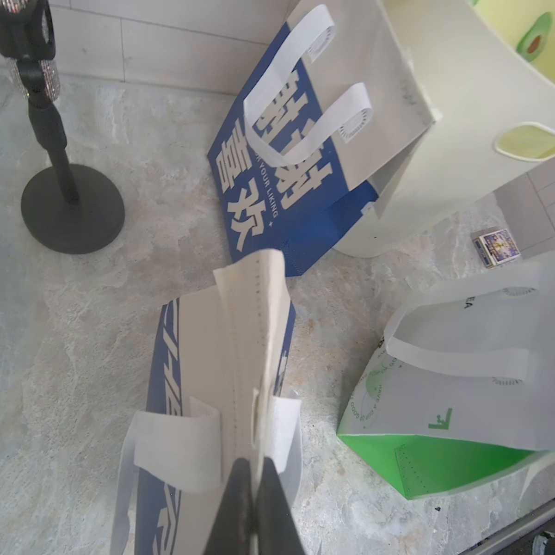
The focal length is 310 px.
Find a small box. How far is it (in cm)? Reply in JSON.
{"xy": [496, 245], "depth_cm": 62.1}
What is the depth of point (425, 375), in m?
0.303
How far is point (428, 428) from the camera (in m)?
0.266
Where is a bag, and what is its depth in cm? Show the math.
Pixel: (471, 396)
Edge pixels: (461, 279), (527, 462)
Apparent size = sqrt((527 - 461)^2 + (462 - 279)^2) = 195 px
Physical size: about 16.2 cm
Depth = focal length * physical size / apparent size = 310 * 16.2 / 195 = 25.8 cm
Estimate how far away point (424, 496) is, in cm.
34.7
